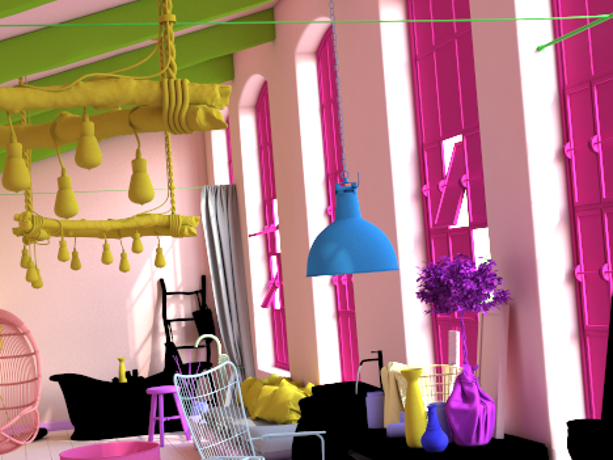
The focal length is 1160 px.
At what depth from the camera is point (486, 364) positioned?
616 cm

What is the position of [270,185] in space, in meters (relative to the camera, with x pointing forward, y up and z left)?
(12.15, 0.47, 0.38)

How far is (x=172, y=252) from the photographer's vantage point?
47.5 ft

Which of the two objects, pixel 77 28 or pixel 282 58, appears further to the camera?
pixel 282 58

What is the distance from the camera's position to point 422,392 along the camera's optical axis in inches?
247

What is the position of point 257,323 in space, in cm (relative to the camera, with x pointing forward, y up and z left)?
(1242, -100, 53)

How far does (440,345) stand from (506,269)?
1704 millimetres

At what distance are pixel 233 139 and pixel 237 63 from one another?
913 millimetres

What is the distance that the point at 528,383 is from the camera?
5.85 m

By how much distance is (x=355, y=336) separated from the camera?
951cm

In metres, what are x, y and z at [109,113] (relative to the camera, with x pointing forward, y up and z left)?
(4.55, 0.46, 0.78)

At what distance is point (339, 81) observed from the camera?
8.69 metres

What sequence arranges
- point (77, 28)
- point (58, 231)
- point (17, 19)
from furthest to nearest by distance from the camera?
1. point (58, 231)
2. point (77, 28)
3. point (17, 19)

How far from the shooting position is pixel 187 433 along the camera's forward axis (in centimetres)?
1236

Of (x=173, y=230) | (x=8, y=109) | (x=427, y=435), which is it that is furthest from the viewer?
(x=173, y=230)

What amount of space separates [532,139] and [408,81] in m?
2.15

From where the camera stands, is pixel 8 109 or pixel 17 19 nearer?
pixel 8 109

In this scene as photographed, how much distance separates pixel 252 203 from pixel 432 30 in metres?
5.35

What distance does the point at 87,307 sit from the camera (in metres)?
14.2

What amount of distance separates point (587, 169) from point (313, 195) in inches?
180

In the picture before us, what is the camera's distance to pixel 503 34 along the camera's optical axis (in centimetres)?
586

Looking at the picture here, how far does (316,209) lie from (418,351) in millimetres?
2572
